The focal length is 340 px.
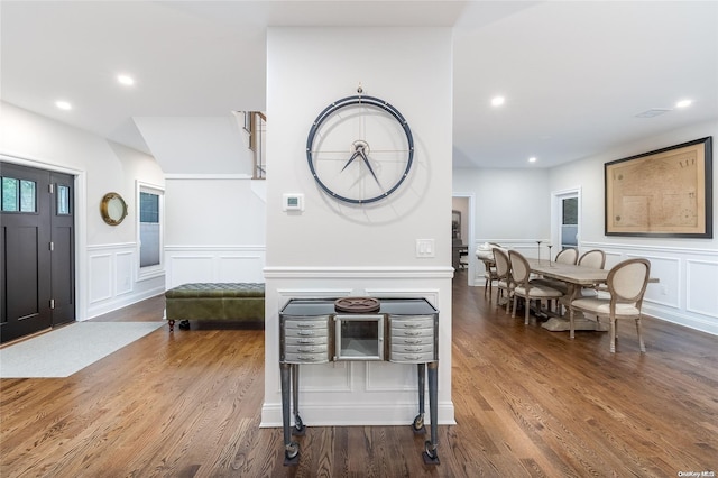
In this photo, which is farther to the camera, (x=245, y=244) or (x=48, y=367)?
(x=245, y=244)

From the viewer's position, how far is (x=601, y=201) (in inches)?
231

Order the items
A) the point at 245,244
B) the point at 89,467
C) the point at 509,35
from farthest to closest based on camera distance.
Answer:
the point at 245,244 → the point at 509,35 → the point at 89,467

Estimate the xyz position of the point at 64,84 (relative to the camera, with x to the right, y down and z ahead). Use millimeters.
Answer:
(-2763, -1448, 3156)

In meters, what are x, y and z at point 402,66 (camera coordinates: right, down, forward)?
(0.28, -1.11, 2.17)

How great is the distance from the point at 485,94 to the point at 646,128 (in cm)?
274

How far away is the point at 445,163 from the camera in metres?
2.16

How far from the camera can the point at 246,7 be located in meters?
1.99

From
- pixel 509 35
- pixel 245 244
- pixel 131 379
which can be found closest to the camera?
pixel 509 35

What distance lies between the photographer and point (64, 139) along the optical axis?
4316mm

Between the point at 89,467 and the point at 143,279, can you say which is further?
the point at 143,279

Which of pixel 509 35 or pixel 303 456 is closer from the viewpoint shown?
pixel 303 456

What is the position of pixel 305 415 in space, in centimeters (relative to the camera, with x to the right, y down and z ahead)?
(-34, 114, 217)

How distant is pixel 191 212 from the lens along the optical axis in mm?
5152

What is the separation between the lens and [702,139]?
4.15m

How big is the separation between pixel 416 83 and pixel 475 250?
5.83 m

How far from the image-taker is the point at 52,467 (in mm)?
1807

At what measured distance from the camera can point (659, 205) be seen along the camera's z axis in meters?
4.73

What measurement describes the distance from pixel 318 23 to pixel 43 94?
10.5 ft

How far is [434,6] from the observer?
196 centimetres

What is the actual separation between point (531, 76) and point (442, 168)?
1.62 m

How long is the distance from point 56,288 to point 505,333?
223 inches

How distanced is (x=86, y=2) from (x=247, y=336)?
10.7 feet
